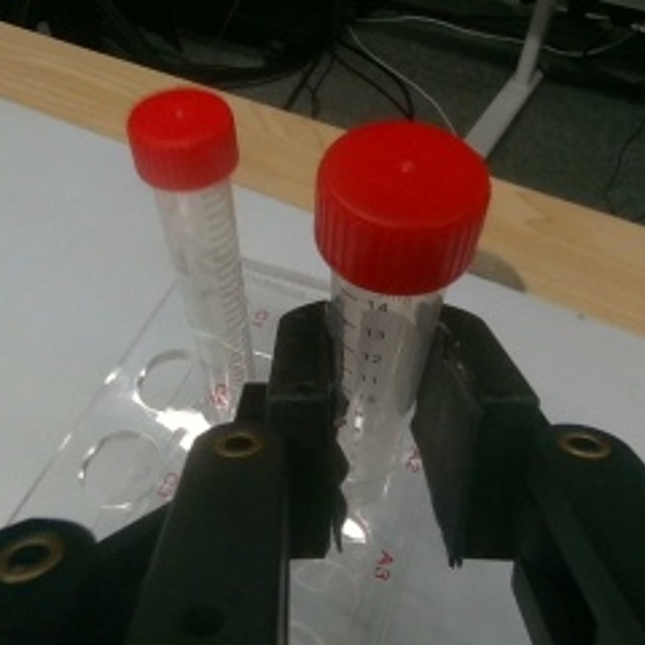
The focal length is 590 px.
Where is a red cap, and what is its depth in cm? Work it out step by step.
Pixel: (404, 178)
Opposite edges: (317, 194), (482, 221)
Apparent span = √((482 − 317)² + (221 − 194)²) = 167 px
Real span ≈ 1.6 cm
Distance = focal length × real span ÷ apparent span = 590 × 1.6 ÷ 167 = 5.7 cm
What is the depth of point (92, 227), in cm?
27.7
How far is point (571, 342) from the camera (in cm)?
23.8
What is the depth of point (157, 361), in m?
0.147
